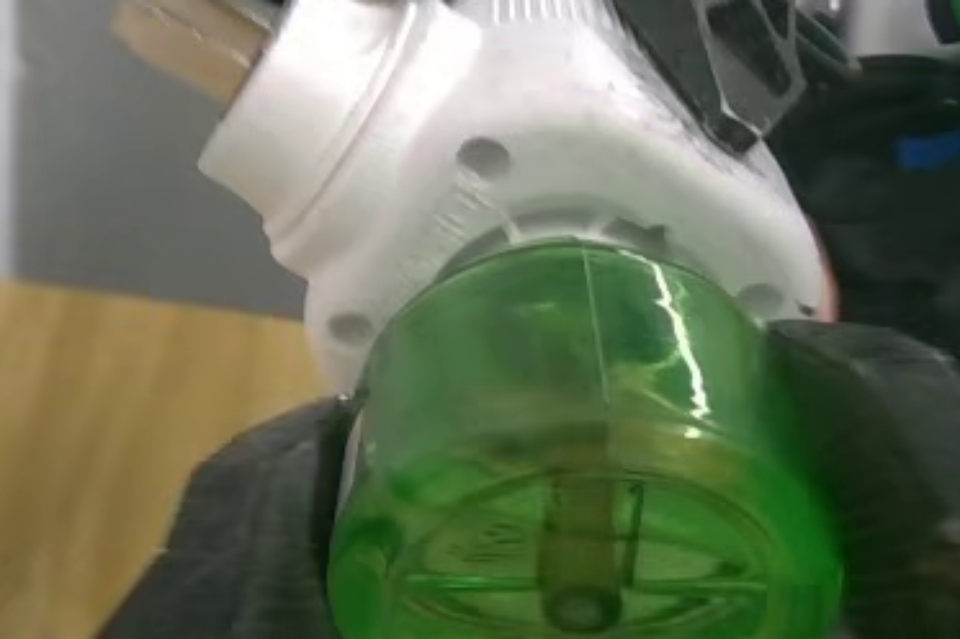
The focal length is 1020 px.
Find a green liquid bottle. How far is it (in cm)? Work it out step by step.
Location: (585, 557)
Endpoints: (352, 457), (833, 545)
Apparent size = sqrt((833 - 352)**2 + (545 - 457)**2) = 489 px
Actual size ~ 4.1 cm
Depth = focal length * actual size / apparent size = 1020 * 4.1 / 489 = 8.6 cm
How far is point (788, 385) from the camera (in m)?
0.095
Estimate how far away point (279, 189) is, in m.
0.118
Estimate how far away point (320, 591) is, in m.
0.079
